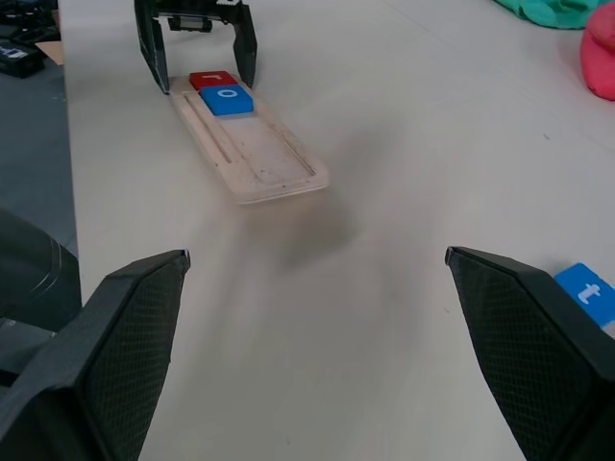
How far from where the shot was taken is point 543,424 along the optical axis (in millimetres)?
65

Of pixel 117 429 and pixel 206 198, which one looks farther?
pixel 206 198

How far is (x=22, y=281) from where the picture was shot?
0.398m

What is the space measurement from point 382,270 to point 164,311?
13.9cm

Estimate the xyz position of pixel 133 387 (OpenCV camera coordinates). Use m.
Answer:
(-0.030, 0.028, 0.067)

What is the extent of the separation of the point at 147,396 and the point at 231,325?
10.4cm

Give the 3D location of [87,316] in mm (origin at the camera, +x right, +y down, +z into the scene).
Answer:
(-36, 15, 64)

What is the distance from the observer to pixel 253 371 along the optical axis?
160 mm

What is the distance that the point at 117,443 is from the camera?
2.44 inches

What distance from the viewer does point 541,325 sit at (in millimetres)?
65

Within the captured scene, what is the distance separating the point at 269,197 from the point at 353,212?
0.052 meters

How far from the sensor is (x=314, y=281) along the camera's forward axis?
0.196 m

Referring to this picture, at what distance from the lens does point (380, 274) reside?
0.654 ft

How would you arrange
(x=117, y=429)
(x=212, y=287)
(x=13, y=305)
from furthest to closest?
(x=13, y=305)
(x=212, y=287)
(x=117, y=429)

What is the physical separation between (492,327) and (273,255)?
0.451 feet

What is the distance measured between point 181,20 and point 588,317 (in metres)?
0.357

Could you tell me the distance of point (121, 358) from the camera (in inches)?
2.49

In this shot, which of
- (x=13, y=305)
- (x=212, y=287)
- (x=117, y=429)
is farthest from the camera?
(x=13, y=305)

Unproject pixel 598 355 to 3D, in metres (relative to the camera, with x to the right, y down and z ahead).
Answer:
(0.045, 0.019, 0.057)

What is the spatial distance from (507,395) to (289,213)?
16.5cm

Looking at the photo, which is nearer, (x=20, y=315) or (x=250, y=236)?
(x=250, y=236)

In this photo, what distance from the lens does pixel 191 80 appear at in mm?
305
